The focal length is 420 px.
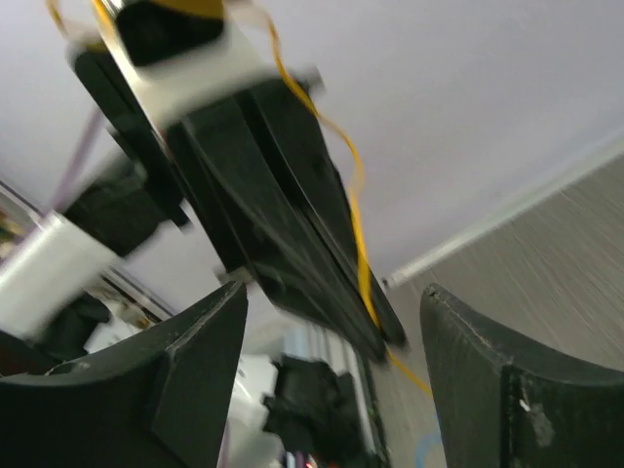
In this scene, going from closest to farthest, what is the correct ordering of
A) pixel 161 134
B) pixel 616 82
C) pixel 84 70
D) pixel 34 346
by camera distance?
pixel 161 134 < pixel 84 70 < pixel 34 346 < pixel 616 82

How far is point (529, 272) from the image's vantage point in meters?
0.54

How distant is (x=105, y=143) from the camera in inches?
25.05

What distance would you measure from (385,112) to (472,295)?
11.71 inches

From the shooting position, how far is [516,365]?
0.07 m

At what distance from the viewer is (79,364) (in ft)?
0.26

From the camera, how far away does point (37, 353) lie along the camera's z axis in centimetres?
40.1

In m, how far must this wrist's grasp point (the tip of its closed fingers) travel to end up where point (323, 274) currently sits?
0.02

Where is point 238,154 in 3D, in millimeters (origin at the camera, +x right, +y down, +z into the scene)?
(-29, -31, 170)

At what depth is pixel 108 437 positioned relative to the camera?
0.205 ft

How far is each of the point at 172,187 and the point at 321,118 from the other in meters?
0.39

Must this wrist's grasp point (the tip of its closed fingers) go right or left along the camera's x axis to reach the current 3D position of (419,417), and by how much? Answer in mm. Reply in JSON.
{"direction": "right", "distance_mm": 123}

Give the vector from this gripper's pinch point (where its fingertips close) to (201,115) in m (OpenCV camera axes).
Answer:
(-0.049, -0.066, 0.018)

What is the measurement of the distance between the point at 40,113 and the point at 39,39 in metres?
0.10

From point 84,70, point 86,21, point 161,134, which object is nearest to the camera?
point 161,134

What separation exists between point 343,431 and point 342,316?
0.39 m

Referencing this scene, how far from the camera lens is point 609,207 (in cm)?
53.1

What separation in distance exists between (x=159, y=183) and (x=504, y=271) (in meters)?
0.47

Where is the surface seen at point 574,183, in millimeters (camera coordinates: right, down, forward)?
(390, -75, 598)

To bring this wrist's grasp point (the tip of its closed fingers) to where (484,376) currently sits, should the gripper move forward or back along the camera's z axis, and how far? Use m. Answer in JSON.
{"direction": "back", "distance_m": 0.067}

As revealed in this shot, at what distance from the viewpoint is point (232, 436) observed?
66.6 cm

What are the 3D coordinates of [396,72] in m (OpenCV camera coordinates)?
(0.122, -0.232, 0.603)

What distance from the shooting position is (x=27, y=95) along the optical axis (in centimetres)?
59.5

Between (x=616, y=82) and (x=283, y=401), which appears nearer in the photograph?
(x=283, y=401)

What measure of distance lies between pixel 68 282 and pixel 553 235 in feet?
1.87

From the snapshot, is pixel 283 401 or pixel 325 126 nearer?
pixel 283 401

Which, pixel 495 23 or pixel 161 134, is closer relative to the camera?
pixel 161 134
